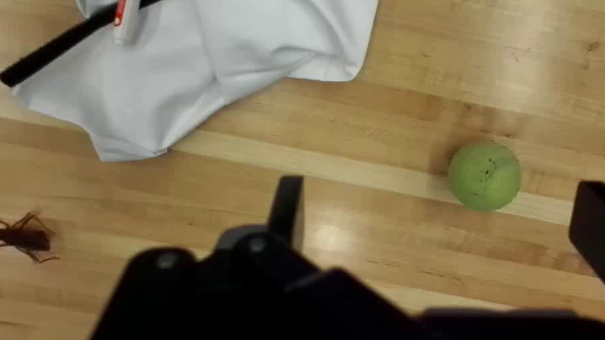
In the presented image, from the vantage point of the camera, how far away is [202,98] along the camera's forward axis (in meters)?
0.456

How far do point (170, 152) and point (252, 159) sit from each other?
0.259ft

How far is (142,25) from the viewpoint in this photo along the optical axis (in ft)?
1.432

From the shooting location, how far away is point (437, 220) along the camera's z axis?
49.8 cm

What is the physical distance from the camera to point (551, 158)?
0.463 m

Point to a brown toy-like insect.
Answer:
(23,238)

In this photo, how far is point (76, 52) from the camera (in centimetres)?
44.0

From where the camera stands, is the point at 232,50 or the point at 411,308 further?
the point at 411,308

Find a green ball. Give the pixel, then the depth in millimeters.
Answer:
[484,175], 420 millimeters

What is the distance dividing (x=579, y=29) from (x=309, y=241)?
0.332m

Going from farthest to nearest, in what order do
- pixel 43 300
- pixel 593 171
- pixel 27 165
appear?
pixel 43 300
pixel 27 165
pixel 593 171

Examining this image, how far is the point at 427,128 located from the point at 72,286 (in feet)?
1.338

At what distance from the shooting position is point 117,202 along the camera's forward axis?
1.694 feet

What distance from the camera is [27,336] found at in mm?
583

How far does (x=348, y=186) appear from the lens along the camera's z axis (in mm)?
493

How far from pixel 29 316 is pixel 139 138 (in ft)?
0.855

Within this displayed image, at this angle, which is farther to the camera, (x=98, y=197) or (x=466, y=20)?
(x=98, y=197)

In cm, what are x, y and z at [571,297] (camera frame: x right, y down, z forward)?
(29.1, 13.9, 51.5)

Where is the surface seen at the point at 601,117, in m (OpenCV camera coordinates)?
(0.287, -0.050, 0.444)
